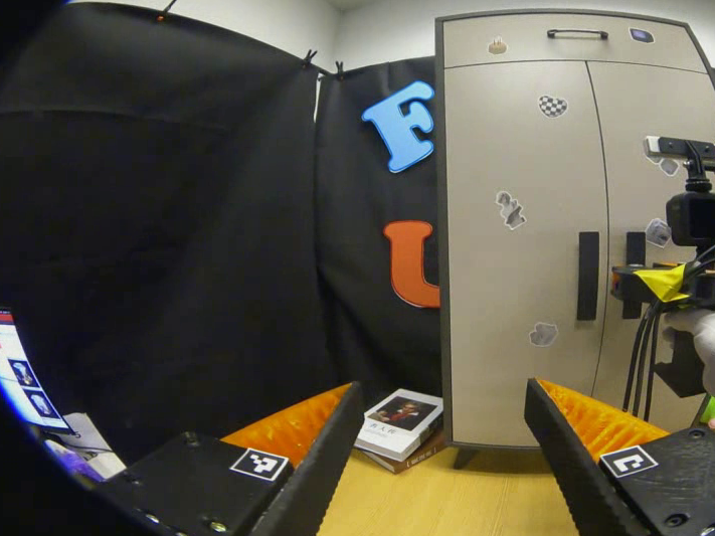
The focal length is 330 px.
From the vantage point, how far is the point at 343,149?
1065 mm

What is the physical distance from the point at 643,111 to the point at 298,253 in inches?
39.28

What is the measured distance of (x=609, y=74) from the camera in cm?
31.3

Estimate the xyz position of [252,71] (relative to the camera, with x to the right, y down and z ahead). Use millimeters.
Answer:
(-399, -691, 834)

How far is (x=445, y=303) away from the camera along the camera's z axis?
1.685 ft

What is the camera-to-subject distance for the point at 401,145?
3.266 ft

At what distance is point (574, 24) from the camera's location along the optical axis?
31.6cm

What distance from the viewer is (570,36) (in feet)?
1.08

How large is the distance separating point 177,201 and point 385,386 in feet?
3.18

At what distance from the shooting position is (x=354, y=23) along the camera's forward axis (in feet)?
4.51

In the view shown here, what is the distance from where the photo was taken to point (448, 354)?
1.741 ft

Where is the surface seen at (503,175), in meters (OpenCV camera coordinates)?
(0.218, -0.162, 0.436)

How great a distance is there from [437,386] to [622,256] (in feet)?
2.76

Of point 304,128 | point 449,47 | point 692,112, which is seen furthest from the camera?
point 304,128

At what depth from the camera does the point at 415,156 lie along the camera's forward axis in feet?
3.22

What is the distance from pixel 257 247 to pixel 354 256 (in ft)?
1.08

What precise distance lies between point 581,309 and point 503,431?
0.33m

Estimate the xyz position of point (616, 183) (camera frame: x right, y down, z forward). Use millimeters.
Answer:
(380, -144, 349)

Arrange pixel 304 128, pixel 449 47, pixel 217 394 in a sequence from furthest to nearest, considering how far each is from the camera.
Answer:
1. pixel 304 128
2. pixel 217 394
3. pixel 449 47

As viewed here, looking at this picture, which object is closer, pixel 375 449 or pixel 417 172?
pixel 375 449

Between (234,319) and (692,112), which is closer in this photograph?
(692,112)

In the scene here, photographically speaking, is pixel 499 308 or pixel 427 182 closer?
pixel 499 308

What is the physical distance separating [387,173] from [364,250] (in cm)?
30.3
